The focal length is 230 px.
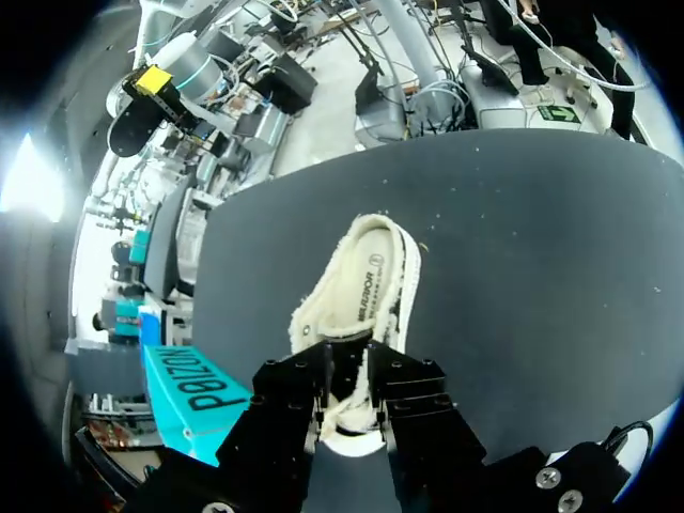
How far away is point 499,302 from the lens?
0.178 m

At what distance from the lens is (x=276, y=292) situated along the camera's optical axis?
33.8cm

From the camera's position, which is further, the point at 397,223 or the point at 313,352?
the point at 397,223

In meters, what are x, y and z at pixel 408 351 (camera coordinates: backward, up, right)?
(-0.217, -0.092, 0.063)

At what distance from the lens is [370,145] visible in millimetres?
979

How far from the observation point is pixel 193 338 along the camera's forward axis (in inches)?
19.81

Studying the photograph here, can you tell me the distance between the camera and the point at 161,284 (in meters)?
0.872

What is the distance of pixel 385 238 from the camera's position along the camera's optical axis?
0.706 ft

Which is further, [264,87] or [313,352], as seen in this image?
[264,87]

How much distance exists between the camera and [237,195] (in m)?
0.492

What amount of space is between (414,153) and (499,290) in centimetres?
19.3

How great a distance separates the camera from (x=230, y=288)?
41.9 centimetres

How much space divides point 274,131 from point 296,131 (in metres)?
0.200

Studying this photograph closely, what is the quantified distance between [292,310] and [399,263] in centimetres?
19.0

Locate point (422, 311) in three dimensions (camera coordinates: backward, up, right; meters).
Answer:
(-0.219, -0.050, 0.076)

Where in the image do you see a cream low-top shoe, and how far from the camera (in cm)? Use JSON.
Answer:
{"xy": [358, 288], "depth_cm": 20.9}

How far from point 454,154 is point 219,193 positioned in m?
2.644

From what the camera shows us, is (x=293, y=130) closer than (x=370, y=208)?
No
